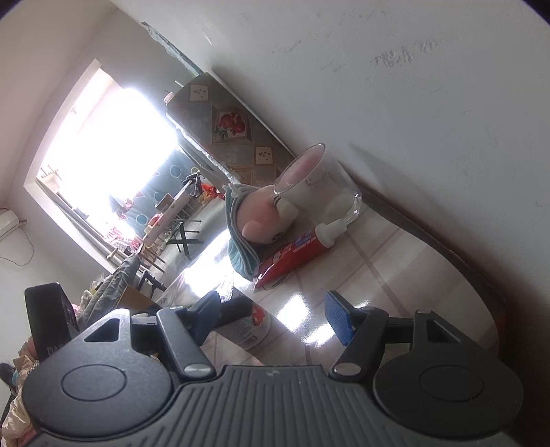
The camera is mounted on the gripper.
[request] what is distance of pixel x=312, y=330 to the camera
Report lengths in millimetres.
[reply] 190 mm.
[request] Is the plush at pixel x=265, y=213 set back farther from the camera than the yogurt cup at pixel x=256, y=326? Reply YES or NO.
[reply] YES.
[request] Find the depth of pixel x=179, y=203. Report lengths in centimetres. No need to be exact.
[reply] 256 cm.
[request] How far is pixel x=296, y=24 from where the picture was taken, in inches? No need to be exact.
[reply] 4 in.
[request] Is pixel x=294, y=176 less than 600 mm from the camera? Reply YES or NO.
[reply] YES.
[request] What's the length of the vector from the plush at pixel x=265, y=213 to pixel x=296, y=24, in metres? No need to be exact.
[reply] 0.22 m.
